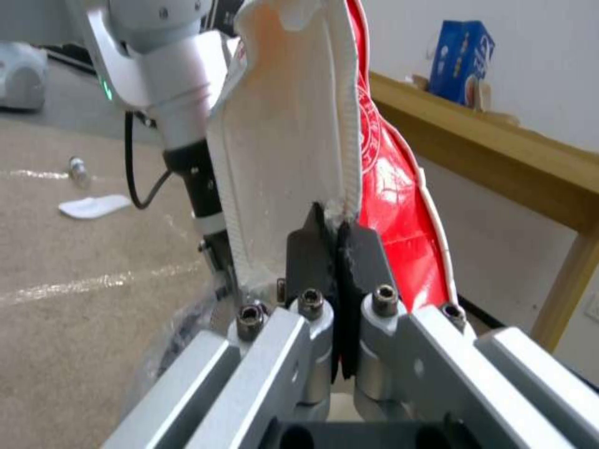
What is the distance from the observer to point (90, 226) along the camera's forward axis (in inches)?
37.48

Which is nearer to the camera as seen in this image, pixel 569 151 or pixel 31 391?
pixel 31 391

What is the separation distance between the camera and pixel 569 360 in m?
1.607

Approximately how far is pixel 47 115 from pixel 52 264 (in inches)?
41.93

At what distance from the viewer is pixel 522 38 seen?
131.2 cm

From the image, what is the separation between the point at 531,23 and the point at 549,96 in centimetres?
24.6

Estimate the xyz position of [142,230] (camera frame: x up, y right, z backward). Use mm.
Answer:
(-14, -541, -1041)

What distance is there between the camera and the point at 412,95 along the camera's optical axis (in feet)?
4.026

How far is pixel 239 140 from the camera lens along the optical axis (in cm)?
15.1

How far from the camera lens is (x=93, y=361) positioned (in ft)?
2.046

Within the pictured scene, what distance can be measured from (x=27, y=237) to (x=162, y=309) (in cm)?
39.8

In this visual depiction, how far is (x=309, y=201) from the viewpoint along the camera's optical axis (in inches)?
5.68

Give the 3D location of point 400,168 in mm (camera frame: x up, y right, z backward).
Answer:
(25, 58, -177)

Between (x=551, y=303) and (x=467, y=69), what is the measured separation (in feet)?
2.764

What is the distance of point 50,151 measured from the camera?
4.014 feet

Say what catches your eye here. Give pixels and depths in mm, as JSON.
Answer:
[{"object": "wooden table", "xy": [499, 156], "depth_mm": 1202}, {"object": "blue box", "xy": [462, 59], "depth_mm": 1199}, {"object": "small bottle", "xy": [78, 169], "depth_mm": 1112}]

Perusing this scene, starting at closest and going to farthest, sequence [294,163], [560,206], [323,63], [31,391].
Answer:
[323,63]
[294,163]
[31,391]
[560,206]

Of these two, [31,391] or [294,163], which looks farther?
[31,391]
